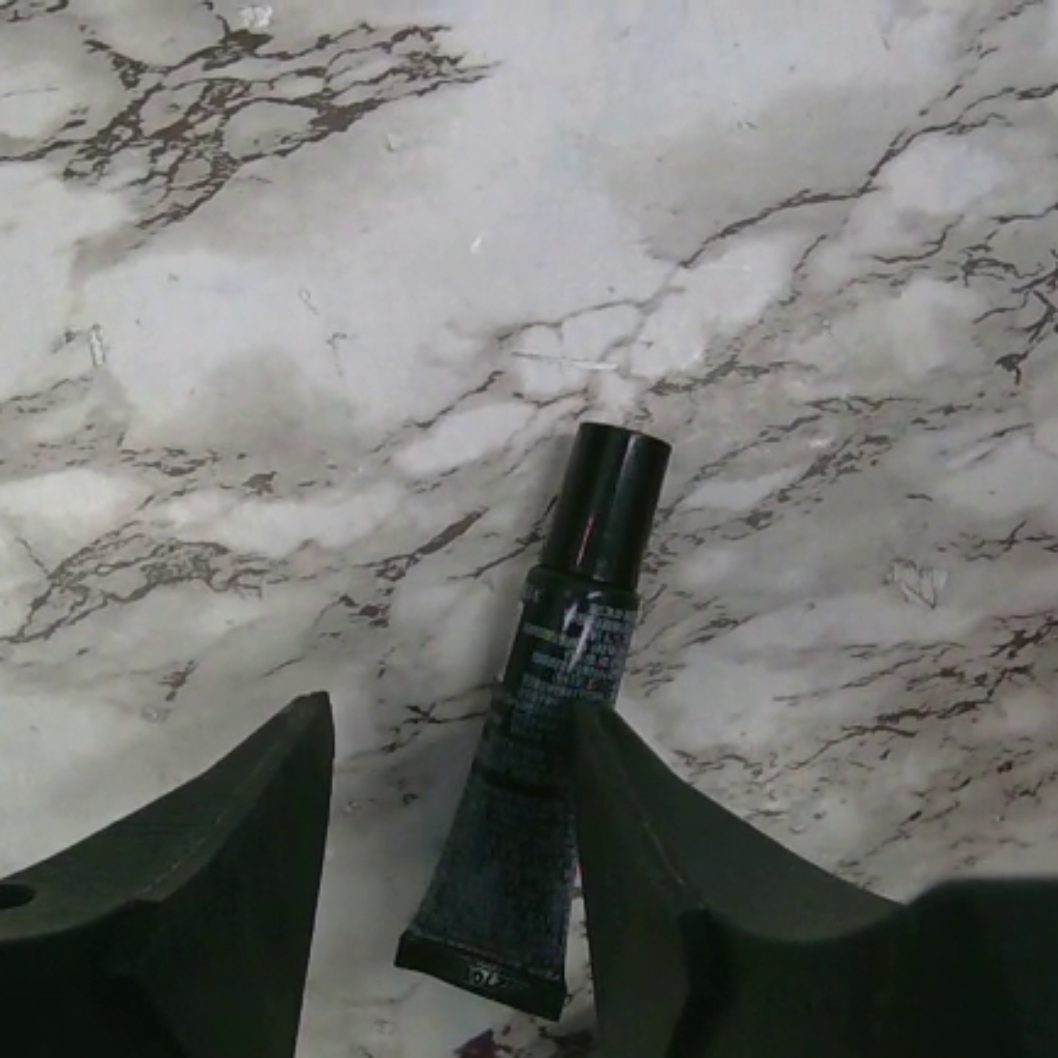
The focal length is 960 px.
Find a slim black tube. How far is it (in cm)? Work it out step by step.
Location: (489, 929)
Edges: (475, 991), (666, 445)
Size in pixels = √((666 − 475)² + (991 − 445)²) = 578 px
Actual size ≈ 9.4 cm
Distance from the camera = focal length × actual size / size in pixels = 960 × 9.4 / 578 = 15.6 cm
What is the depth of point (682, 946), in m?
0.061
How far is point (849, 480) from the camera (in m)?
0.170
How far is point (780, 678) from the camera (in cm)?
17.2
